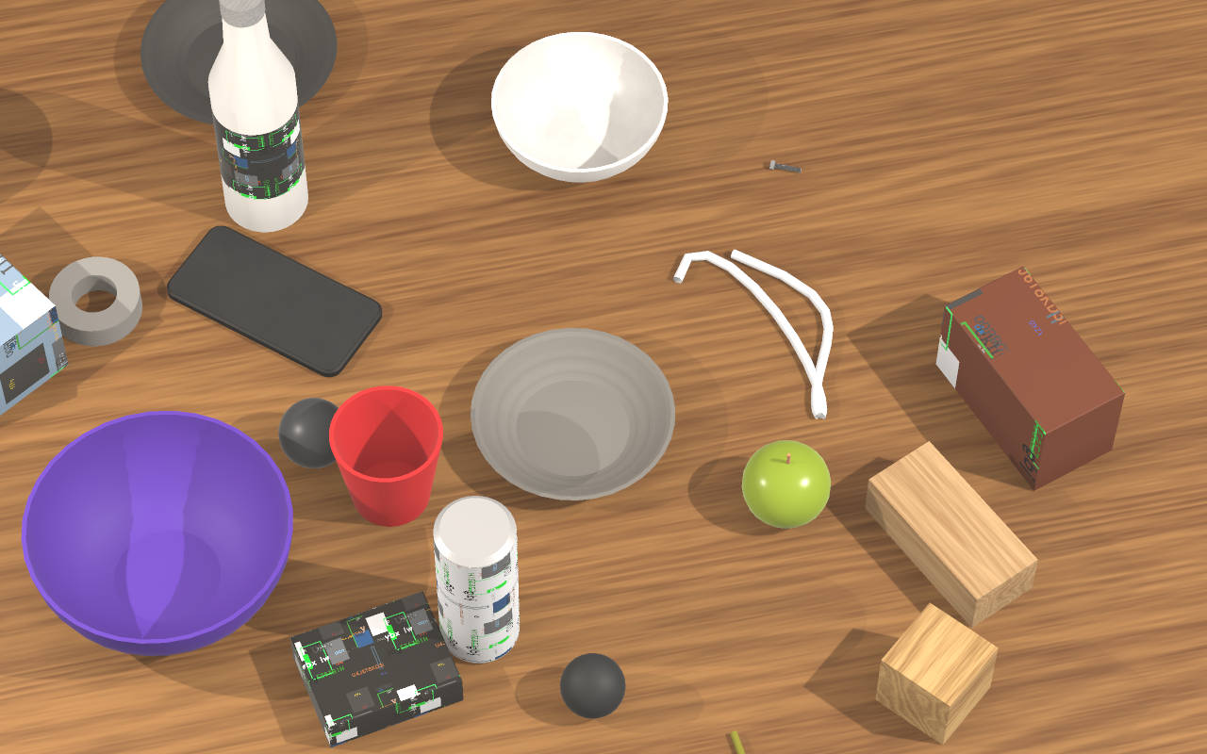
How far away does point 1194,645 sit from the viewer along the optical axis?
2.36m

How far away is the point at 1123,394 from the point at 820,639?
10.32 inches

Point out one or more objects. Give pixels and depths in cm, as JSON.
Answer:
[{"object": "cube", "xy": [935, 673], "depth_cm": 228.9}, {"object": "can", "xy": [477, 579], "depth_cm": 225.5}]

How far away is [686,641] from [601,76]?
46.6 centimetres

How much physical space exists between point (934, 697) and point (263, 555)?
0.46m

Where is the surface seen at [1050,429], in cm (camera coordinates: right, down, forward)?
(29.8, 3.5, 236.8)

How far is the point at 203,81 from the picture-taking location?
2.61 m

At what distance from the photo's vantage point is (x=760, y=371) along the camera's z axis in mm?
2481

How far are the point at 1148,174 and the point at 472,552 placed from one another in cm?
63.5

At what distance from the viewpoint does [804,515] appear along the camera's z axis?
2.38m

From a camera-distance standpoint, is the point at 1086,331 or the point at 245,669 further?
the point at 1086,331

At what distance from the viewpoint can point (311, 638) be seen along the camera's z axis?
7.646ft

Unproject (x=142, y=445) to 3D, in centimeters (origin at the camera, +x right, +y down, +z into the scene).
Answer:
(-31.0, 4.6, 239.2)

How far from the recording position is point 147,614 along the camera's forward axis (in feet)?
7.77

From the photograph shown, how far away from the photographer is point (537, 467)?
2.43 m

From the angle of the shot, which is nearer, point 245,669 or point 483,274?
point 245,669

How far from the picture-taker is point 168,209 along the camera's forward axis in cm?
255.4
